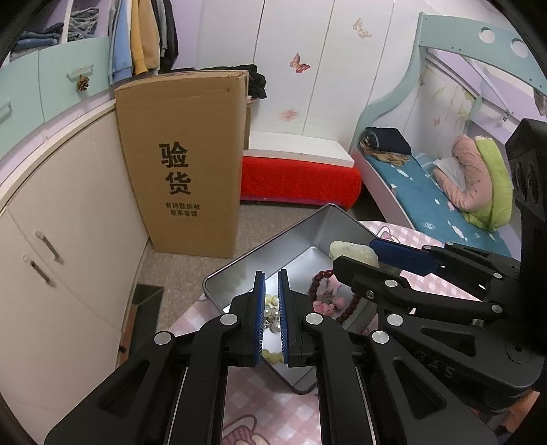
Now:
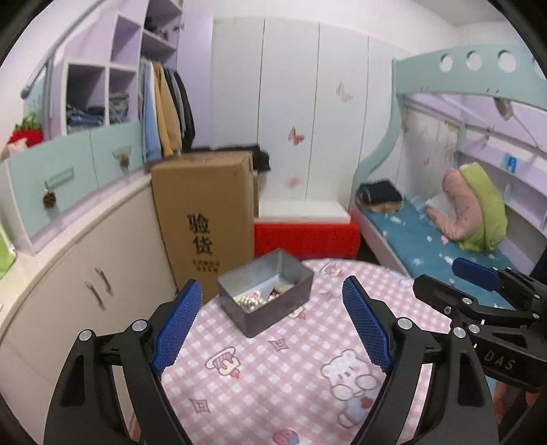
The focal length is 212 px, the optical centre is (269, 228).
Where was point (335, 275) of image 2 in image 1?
hidden
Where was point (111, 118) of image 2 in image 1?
[71, 36]
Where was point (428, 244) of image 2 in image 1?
[437, 208]
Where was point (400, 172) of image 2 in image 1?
[408, 124]
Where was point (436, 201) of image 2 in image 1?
[445, 164]
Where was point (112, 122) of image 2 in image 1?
[71, 40]
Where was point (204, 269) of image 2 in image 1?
[180, 213]
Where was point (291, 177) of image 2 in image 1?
[288, 108]
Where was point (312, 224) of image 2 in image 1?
[310, 163]
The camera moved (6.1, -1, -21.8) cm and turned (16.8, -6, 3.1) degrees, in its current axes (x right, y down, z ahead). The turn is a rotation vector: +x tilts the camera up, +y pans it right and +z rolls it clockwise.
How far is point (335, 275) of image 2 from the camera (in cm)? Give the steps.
In image 1: hidden, so can't triangulate
Depth by eye ~ 44.1 cm
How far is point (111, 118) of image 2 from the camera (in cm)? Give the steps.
In image 1: (71, 36)
Lens distortion: too large to triangulate
Depth by eye ~ 63.3 cm
